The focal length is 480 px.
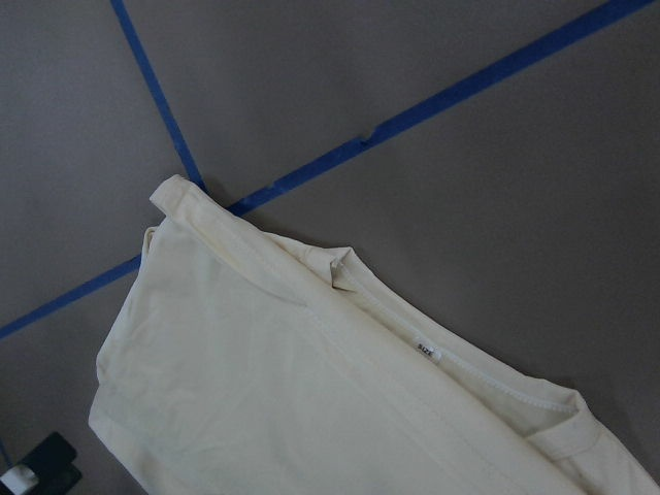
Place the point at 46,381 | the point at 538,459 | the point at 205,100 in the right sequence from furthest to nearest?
the point at 46,381
the point at 205,100
the point at 538,459

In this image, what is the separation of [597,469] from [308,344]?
0.595ft

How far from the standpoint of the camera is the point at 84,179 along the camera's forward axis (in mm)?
389

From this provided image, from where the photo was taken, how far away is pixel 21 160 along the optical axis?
418 mm

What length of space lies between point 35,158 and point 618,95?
43.3cm

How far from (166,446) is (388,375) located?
0.219 m

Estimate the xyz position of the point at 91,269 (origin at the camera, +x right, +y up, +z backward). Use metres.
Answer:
(-0.203, -0.020, -0.404)

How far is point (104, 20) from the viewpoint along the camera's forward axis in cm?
35.2

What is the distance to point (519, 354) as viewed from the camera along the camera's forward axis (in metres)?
0.271

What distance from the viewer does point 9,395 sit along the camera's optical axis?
1.613ft

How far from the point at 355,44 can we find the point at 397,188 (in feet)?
0.280

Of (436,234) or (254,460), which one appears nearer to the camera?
(436,234)

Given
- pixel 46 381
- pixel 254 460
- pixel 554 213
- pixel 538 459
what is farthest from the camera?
pixel 46 381

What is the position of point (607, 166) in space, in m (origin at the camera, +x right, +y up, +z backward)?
(0.138, 0.040, -0.237)

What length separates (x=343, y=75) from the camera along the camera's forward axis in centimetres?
27.9

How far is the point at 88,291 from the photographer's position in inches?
16.20

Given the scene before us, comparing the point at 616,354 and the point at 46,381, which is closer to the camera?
the point at 616,354

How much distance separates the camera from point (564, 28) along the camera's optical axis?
234 millimetres

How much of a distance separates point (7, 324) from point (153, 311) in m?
0.204

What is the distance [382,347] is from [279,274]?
3.20 inches

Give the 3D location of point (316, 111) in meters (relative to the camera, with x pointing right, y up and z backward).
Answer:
(-0.009, 0.082, -0.290)

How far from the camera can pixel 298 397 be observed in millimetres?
335

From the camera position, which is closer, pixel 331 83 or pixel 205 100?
pixel 331 83
